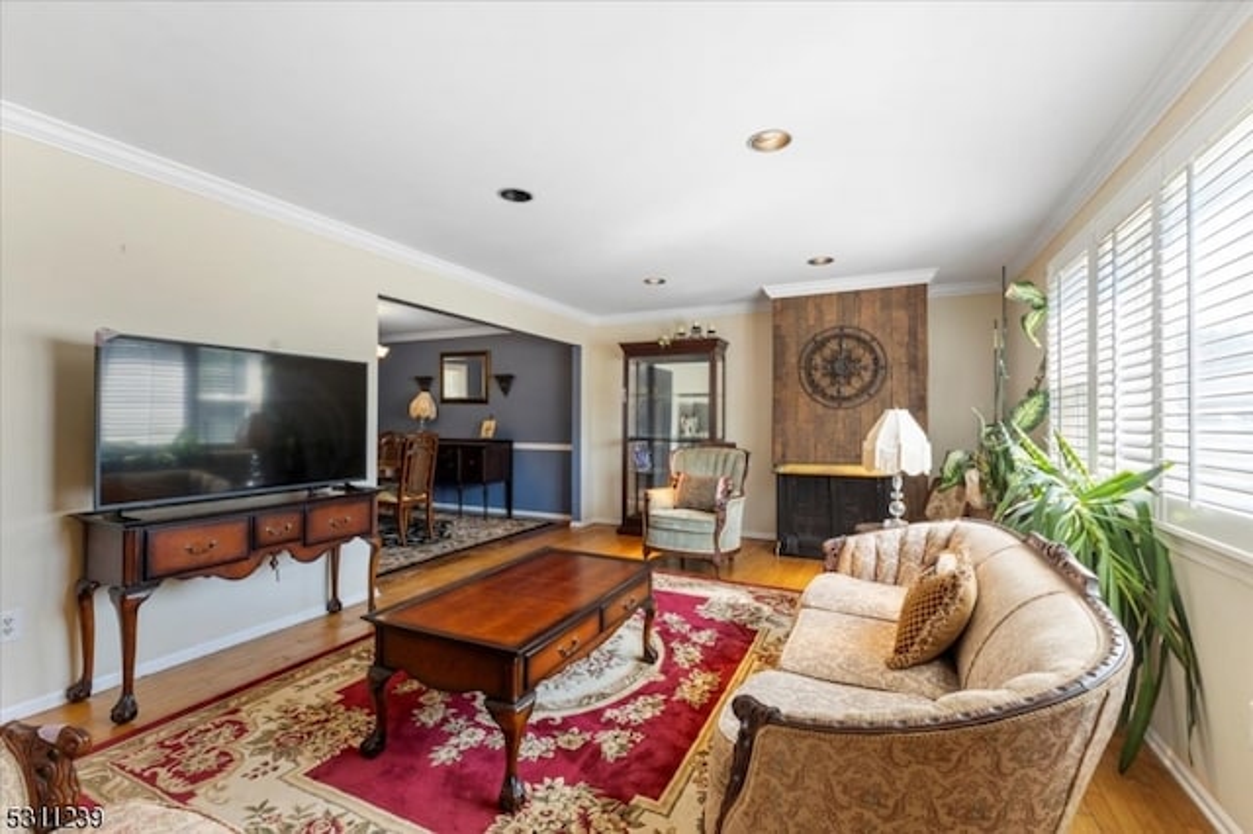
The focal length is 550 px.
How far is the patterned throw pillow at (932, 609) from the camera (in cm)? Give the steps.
Edge pixels: (956, 548), (919, 666)
Actual size ≈ 39.0 cm
Apparent size = √((956 - 919)² + (666 - 548)²) = 124 px
Distance = focal length · actual size / apparent size = 550 · 39.0 / 124 = 173.0 cm
